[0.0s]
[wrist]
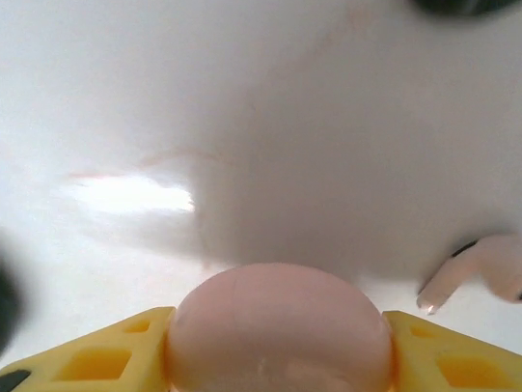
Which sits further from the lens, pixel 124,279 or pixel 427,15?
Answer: pixel 124,279
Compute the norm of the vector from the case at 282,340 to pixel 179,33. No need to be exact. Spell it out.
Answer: seven centimetres
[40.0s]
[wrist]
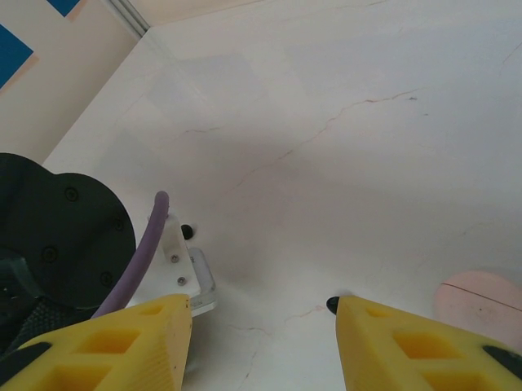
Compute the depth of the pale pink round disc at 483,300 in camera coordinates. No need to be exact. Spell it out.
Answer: eighteen centimetres
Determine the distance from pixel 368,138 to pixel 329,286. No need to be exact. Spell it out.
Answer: fourteen centimetres
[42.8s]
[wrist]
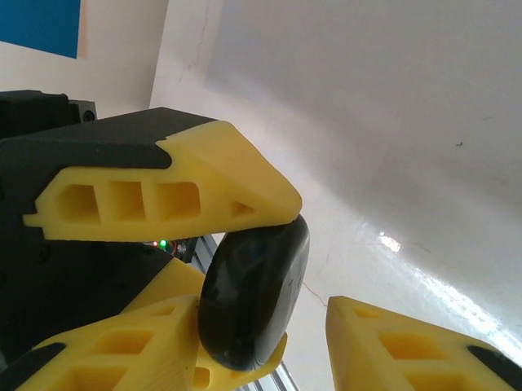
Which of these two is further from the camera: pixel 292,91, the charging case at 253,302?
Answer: pixel 292,91
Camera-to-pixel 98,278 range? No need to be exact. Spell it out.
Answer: twelve centimetres
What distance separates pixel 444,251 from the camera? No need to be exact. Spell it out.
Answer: fifteen centimetres
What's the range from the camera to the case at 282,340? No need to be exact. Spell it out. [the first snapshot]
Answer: seven centimetres
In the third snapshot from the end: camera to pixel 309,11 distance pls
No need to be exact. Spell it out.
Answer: eight centimetres
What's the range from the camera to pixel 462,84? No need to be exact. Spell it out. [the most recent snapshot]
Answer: fourteen centimetres
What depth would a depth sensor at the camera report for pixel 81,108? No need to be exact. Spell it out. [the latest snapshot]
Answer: twelve centimetres
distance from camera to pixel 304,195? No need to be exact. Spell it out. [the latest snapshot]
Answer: twenty-three centimetres
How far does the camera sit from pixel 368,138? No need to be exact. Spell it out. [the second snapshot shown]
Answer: thirty centimetres
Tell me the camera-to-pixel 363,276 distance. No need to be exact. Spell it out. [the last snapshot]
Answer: nineteen centimetres
